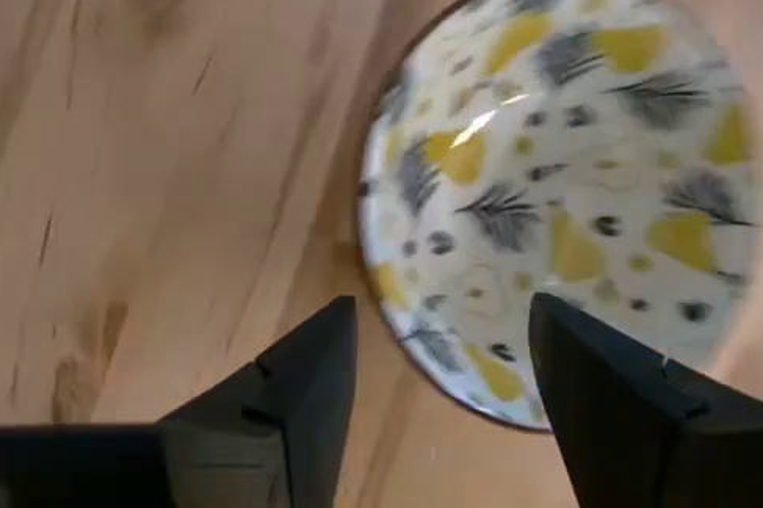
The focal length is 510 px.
Input: Report fingertip-to-speckled bowl at <564, 181> range. [millimeters] Roughly is fine. Reply in plain English.
Output: The fingertips are 102 mm from the speckled bowl at <564, 181>.
